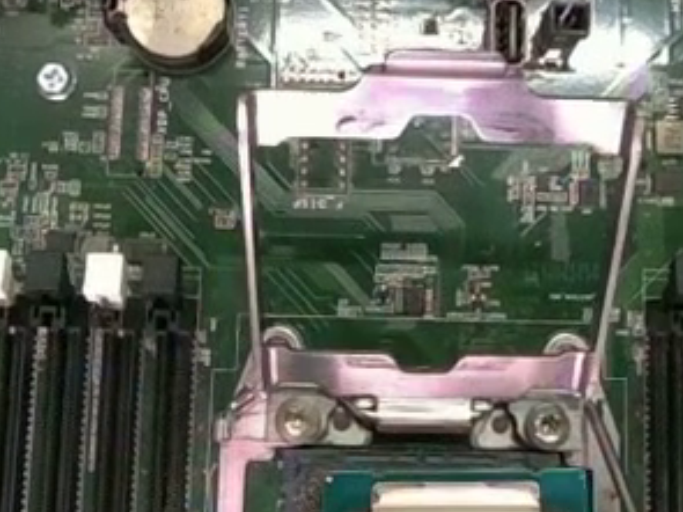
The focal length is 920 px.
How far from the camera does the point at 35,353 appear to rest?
0.581 ft

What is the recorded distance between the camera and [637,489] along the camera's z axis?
17.2 centimetres

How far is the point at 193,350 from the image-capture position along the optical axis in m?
0.179

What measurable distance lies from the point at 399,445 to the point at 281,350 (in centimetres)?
2.9

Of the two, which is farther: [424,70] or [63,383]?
[63,383]

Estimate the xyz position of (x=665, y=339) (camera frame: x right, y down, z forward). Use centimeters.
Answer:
(6.2, 1.6, 17.4)

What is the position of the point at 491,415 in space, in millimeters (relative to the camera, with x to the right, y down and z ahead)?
(28, 30, 171)

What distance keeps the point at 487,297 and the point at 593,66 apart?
5.2 cm

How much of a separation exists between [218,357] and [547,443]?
6.4cm

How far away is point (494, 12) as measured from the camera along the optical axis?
0.174 meters

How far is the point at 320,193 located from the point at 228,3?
0.042 meters

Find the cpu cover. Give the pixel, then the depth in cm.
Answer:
(431, 110), 13.7 cm

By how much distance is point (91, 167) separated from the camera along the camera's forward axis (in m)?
0.184

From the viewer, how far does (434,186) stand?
0.595 feet

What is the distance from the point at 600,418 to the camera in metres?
0.173

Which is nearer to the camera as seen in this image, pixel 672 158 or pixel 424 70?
pixel 424 70

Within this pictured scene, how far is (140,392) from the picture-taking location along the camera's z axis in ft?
0.580
